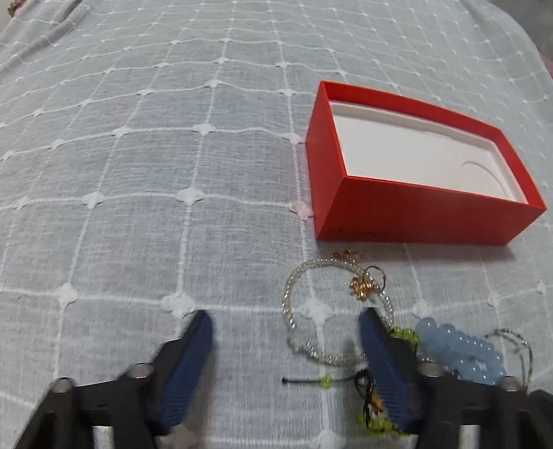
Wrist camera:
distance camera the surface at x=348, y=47 38.6 centimeters
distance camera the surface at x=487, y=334 12.9 centimeters
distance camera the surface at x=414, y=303 14.1 centimeters
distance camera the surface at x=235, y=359 11.5 centimeters
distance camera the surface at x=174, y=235 15.1 centimeters
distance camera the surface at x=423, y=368 6.8 centimeters
